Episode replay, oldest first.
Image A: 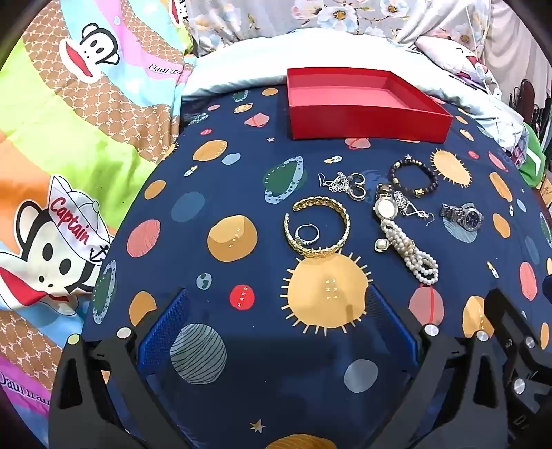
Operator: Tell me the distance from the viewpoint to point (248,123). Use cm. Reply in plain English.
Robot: 31.3cm.
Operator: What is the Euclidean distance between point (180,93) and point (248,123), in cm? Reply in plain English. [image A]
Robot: It's about 25.8cm.
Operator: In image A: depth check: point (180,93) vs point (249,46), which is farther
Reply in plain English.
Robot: Point (249,46) is the more distant one.
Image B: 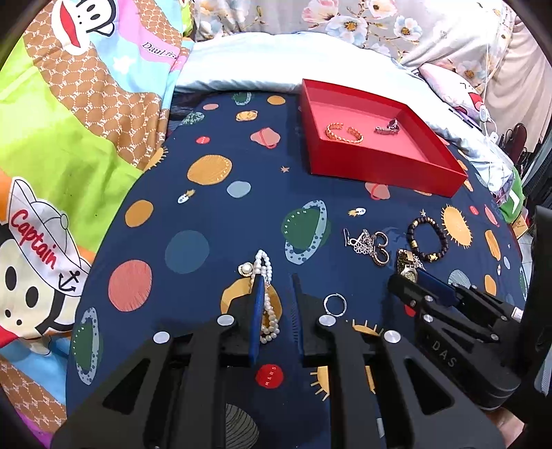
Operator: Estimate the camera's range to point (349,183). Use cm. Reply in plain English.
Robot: Estimated at 23.5cm.
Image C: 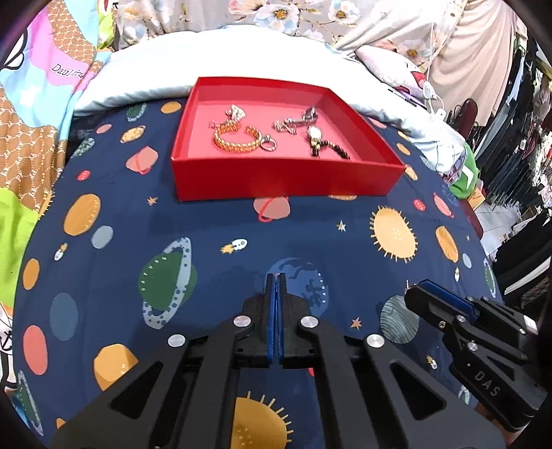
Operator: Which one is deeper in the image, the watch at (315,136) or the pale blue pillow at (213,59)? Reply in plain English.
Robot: The pale blue pillow is the farther one.
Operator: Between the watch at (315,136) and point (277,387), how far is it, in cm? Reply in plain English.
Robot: I get 28.6cm.
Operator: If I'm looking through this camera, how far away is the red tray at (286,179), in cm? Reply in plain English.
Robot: About 18.5cm.
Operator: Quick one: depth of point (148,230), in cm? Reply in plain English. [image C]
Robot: Looks like 15.8cm.
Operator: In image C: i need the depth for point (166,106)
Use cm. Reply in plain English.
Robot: Depth: 28.3cm.
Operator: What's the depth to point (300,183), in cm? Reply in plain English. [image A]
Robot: Maybe 21.4cm.
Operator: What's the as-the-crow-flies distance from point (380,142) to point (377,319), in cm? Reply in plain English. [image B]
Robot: Looks like 28.2cm.
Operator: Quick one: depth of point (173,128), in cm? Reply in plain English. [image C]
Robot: It's roughly 25.0cm from the lens.
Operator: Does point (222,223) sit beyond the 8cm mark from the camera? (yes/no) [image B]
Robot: Yes.
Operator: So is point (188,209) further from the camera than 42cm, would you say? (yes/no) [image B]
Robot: No.
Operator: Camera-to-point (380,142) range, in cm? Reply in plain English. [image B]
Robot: Around 30.6cm.
